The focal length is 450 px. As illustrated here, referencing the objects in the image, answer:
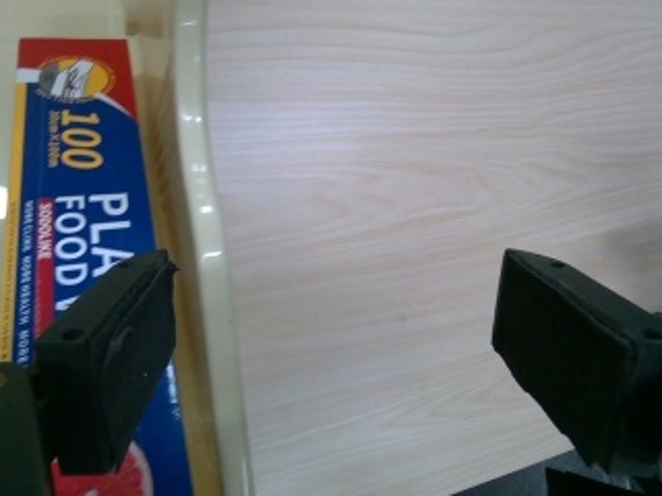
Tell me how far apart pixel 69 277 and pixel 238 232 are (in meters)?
0.16

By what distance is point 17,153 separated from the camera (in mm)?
163

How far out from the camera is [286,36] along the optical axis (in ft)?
1.00

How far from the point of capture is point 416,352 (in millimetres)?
354

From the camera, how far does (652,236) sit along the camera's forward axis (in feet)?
1.51

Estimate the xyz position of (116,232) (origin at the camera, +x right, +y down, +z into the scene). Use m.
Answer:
(-0.078, -0.006, 0.157)

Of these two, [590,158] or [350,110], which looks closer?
[350,110]

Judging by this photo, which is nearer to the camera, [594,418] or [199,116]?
[594,418]

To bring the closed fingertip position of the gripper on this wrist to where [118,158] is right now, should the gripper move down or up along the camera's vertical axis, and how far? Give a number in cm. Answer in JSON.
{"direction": "up", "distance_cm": 4.4}

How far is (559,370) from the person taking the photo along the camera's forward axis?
8.4cm

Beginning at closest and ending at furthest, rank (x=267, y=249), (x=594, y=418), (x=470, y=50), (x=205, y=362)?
(x=594, y=418)
(x=205, y=362)
(x=267, y=249)
(x=470, y=50)

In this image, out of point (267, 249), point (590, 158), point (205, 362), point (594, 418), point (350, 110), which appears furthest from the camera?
point (590, 158)

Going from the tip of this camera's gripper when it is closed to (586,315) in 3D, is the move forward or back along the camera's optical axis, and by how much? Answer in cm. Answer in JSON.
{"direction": "back", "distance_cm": 3.6}

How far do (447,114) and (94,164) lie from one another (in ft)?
0.91

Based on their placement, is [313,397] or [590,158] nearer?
[313,397]

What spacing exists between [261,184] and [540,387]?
0.24m

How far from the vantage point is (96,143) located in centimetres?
17.3

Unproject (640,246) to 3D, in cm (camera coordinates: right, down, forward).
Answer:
(29.2, -0.1, 45.3)

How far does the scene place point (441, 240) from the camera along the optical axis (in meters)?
0.36

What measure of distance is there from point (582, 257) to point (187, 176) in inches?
15.35

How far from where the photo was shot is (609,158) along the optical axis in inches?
17.08

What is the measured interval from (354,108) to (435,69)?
7.8 centimetres

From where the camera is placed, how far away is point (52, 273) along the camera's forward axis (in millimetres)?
142

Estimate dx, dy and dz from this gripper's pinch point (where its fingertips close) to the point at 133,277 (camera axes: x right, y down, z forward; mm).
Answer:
(-36, -2, -33)

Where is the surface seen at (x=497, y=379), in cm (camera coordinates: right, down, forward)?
(13.7, 10.9, 38.7)

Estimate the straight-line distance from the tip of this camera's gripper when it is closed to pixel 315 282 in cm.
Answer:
20.6
